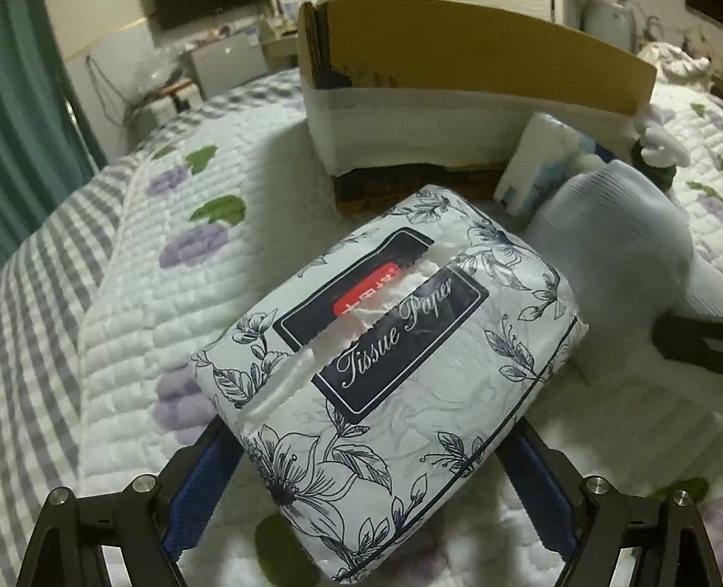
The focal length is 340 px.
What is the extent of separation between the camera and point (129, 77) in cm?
121.0

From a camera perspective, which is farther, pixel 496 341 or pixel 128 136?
pixel 128 136

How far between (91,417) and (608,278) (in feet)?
0.786

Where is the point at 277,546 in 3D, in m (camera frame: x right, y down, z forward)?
(-0.031, 0.089, 0.094)

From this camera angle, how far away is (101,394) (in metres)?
0.134

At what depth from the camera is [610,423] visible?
0.103 metres

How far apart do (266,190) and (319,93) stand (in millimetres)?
95

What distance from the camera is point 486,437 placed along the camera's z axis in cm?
7.2

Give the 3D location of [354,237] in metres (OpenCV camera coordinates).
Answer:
(-0.002, -0.018, 0.109)

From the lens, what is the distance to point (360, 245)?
0.105 m

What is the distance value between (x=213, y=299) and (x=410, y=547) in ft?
0.466

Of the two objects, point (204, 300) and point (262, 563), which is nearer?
point (262, 563)

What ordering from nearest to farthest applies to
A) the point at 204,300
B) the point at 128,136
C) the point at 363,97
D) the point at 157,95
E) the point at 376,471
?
the point at 376,471, the point at 363,97, the point at 204,300, the point at 157,95, the point at 128,136

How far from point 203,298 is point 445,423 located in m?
0.136

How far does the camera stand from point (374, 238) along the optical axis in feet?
0.348

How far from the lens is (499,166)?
0.163 meters

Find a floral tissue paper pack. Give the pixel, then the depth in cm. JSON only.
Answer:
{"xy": [388, 358], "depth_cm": 7.9}

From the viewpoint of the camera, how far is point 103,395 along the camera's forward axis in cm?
13.3
